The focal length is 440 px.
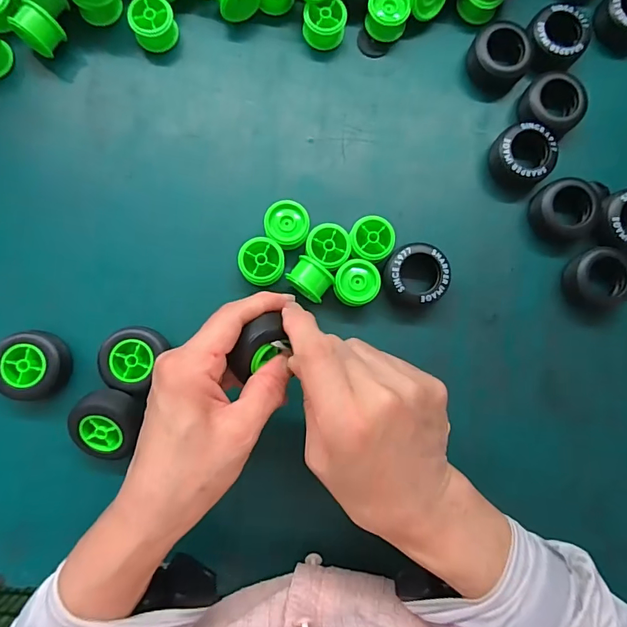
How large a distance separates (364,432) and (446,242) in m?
0.200

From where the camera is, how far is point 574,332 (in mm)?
356

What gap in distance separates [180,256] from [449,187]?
224 millimetres

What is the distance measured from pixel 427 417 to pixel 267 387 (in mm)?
90

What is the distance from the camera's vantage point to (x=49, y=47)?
331mm

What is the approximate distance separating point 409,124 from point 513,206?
11.0 cm

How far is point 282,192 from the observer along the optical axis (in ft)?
1.158

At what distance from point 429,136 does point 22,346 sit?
13.71 inches

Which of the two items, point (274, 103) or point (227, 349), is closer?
point (227, 349)

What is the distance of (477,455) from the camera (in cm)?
34.1

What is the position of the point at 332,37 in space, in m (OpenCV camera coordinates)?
(0.015, -0.223, 0.353)

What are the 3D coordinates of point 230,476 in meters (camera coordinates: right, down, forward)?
(-0.044, 0.085, 0.230)

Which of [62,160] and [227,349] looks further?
[62,160]

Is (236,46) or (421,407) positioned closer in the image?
(421,407)

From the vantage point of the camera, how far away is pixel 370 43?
36.8 cm

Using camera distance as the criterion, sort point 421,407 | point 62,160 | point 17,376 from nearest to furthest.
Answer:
point 421,407 → point 17,376 → point 62,160

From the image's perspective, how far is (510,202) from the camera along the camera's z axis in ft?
1.199

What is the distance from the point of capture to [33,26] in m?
0.320

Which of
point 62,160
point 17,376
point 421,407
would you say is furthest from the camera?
point 62,160

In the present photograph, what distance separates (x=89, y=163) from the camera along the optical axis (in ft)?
1.126

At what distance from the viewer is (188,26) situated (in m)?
0.360

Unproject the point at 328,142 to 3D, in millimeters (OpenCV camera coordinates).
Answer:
(12, -140, 358)

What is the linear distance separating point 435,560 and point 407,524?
28 mm
